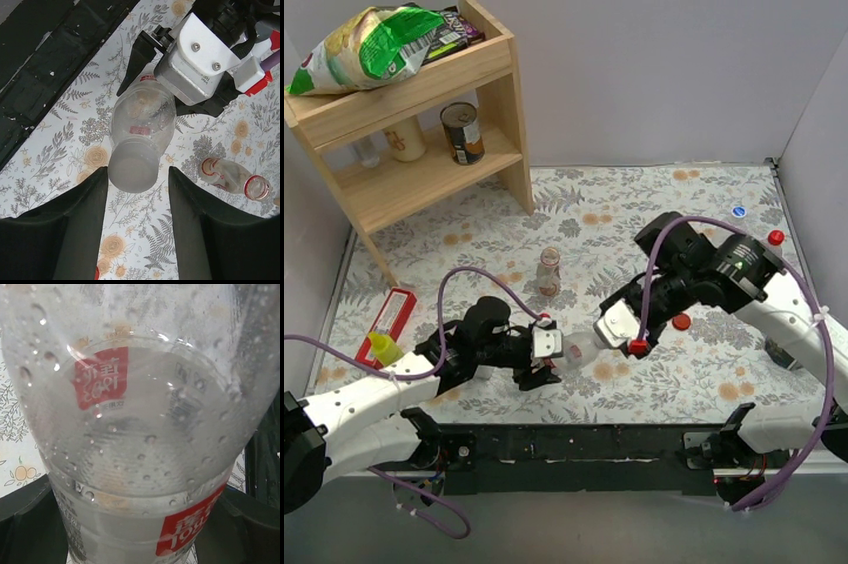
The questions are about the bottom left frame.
In this image, the depth of pixel (13, 439) is roughly 0.251 meters.
In this image, the depth of pixel (15, 484) is roughly 0.241 meters.
In this image, the depth of pixel (268, 482) is roughly 0.232 meters.
In this image, the depth of pixel (8, 449) is roughly 0.249 meters.
In this image, the depth of pixel (269, 474) is roughly 0.234 meters.
